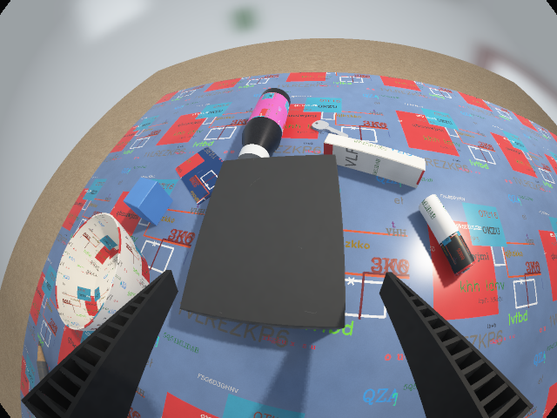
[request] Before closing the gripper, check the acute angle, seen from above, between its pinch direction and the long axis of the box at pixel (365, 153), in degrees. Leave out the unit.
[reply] 27
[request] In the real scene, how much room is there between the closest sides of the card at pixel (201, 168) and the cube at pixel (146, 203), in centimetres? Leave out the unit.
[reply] 2
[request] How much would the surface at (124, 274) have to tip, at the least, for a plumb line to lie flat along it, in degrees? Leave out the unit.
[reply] 10
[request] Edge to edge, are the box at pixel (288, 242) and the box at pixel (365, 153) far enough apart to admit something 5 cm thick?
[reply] nope
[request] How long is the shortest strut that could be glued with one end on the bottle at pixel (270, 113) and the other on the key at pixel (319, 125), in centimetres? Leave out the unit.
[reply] 3
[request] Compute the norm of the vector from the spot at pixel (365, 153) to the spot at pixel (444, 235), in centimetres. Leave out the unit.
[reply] 10
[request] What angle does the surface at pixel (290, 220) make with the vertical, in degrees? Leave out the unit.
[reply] 90
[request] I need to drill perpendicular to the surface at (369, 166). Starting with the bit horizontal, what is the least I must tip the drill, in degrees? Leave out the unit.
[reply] 0
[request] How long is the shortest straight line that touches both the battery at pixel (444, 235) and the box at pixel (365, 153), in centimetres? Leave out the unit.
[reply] 2
